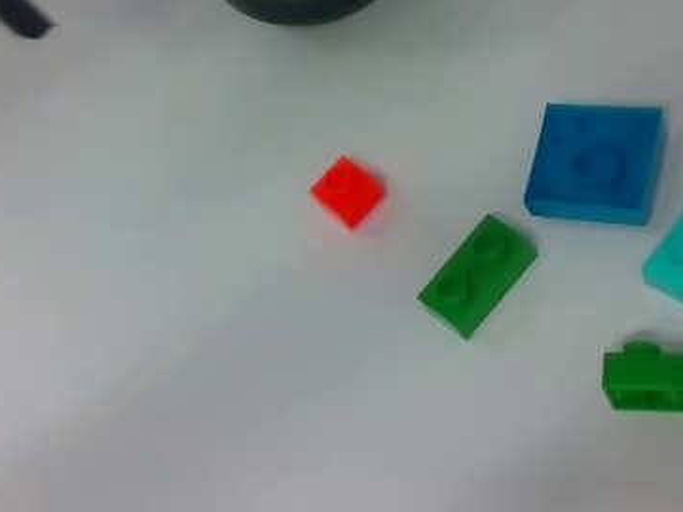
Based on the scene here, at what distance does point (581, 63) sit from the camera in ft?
1.107

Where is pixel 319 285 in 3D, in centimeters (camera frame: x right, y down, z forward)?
(-0.6, 0.9, 34.1)

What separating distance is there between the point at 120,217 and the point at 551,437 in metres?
0.164

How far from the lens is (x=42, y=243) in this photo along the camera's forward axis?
39.1 cm

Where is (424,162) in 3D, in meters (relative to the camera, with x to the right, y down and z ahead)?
(0.025, -0.028, 0.345)

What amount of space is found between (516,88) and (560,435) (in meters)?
0.106

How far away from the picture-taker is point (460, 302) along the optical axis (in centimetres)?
31.0

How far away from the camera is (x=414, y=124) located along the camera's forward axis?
0.352 m

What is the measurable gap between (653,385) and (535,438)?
0.035 metres

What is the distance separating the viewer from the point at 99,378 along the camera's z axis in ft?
1.176

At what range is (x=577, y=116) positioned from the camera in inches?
12.52

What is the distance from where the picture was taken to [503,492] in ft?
0.971

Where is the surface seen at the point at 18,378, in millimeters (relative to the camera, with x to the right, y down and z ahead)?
(-104, 39, 371)

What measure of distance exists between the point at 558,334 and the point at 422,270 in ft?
0.146

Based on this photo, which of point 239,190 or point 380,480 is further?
point 239,190

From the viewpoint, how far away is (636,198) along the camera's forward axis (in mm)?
300

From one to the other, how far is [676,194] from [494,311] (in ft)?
0.189

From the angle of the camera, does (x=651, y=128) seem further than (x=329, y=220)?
No

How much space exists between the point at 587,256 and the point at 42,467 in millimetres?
174

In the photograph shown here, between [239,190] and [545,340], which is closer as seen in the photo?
[545,340]

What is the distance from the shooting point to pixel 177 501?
330 millimetres
